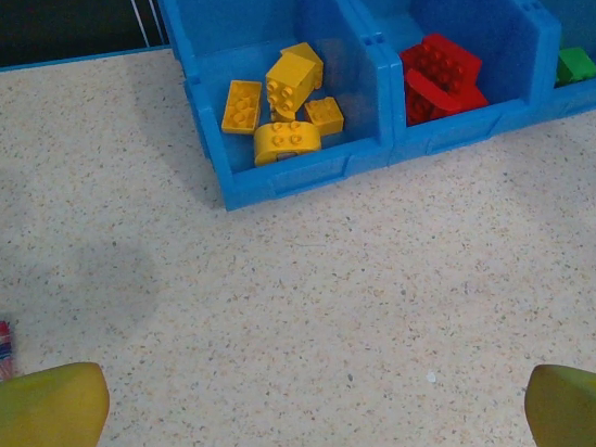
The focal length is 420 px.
What's the depth of the spot at pixel (425, 265) in this frame (centimetres)? Format: JSON
Answer:
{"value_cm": 37.0}
In this image, is the spot at pixel (38, 180) over 21 centimetres away from the camera? Format: JSON
Answer:
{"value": true}
How much distance separates the camera from the spot at pixel (455, 61) (centimetres)? Format: JSON
Answer:
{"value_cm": 40.5}
Any idea how far the spot at pixel (188, 111) is from the spot at pixel (485, 394) (centimetres)? Format: JSON
Answer:
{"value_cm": 38.7}
